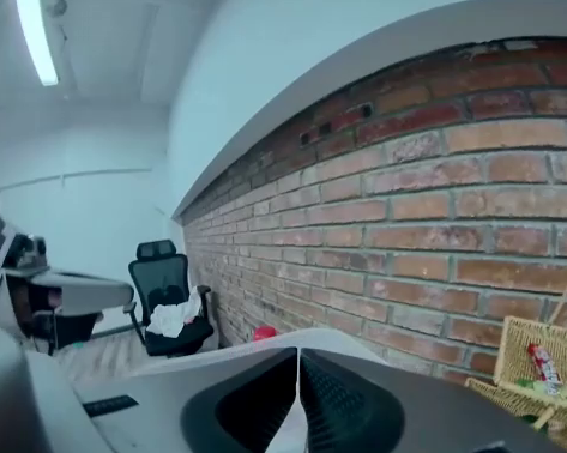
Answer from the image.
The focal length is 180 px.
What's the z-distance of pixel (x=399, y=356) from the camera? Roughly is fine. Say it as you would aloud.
two hundred eighty-seven millimetres

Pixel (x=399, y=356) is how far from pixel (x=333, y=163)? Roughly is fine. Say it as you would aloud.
four hundred eighty-three millimetres

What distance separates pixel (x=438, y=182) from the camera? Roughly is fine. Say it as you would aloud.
two hundred fifty millimetres

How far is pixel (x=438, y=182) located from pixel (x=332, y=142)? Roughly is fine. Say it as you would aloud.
two hundred sixty-one millimetres

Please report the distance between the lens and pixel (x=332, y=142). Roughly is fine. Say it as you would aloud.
four hundred twenty-five millimetres

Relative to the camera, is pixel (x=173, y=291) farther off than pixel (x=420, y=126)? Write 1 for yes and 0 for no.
1

